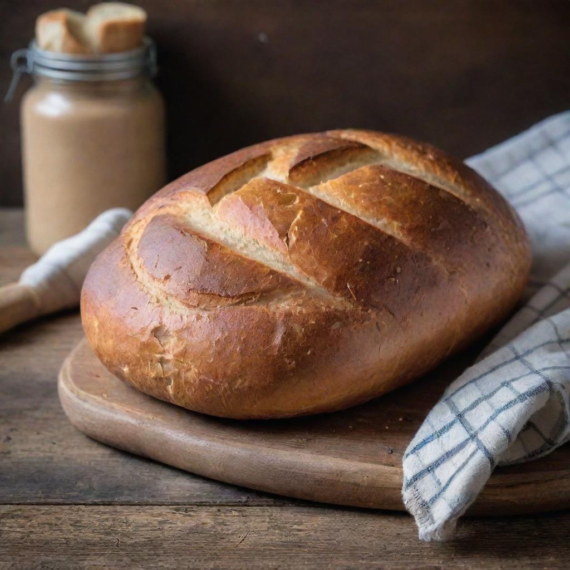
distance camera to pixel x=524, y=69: 952 mm.
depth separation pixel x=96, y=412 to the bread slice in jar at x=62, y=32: 157 mm.
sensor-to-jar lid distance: 846 mm.
